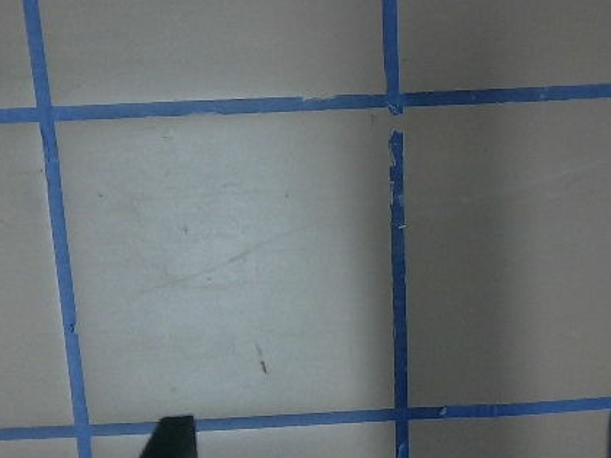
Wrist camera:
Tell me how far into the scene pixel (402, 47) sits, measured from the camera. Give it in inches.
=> 17.7 inches
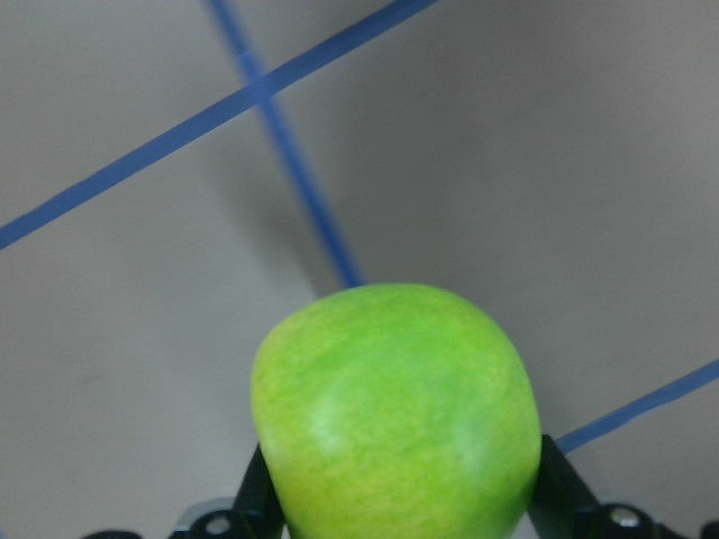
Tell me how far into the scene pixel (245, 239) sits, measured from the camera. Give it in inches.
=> 10.4 inches
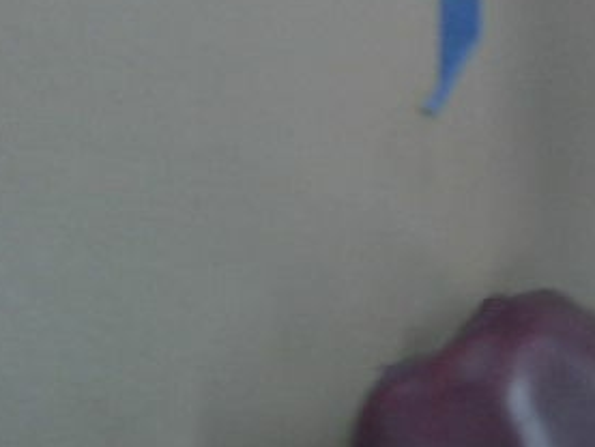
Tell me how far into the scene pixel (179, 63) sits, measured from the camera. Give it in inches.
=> 8.8 inches
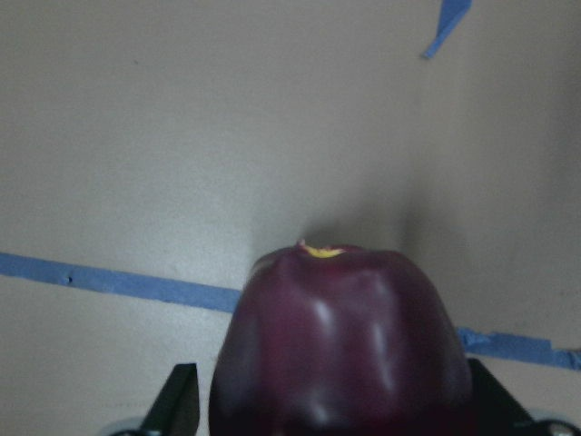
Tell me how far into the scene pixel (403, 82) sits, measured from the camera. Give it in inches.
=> 5.9 inches
